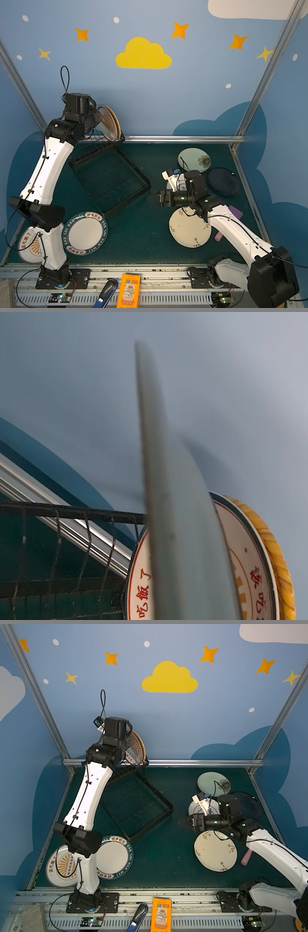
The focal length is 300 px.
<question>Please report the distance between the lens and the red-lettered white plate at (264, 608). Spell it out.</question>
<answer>Seventeen centimetres</answer>
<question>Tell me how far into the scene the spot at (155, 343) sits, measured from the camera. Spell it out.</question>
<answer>Thirty-one centimetres</answer>
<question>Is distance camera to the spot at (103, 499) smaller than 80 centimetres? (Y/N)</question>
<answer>Y</answer>
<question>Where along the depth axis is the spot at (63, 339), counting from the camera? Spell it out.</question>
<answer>Thirty-seven centimetres</answer>
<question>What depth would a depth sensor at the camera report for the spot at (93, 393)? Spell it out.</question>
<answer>Thirty-eight centimetres</answer>
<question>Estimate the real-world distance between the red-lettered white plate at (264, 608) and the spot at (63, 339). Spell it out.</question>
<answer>Thirty-two centimetres</answer>
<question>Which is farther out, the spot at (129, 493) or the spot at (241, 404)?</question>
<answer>The spot at (129, 493)</answer>
